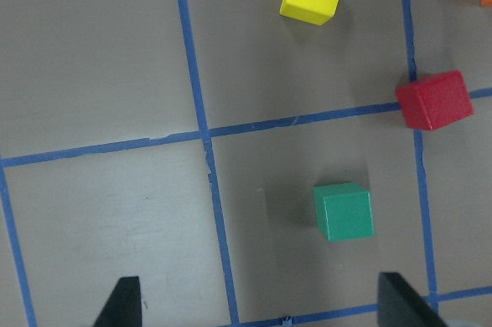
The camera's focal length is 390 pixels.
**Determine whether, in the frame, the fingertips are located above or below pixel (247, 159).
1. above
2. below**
2. below

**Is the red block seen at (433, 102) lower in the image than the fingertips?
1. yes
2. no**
2. no

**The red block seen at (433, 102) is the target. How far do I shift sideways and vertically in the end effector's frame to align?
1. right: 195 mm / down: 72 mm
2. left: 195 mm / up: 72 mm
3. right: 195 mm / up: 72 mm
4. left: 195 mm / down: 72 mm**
3. right: 195 mm / up: 72 mm

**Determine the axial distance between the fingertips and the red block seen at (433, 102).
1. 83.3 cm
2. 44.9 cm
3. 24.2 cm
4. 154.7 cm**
3. 24.2 cm

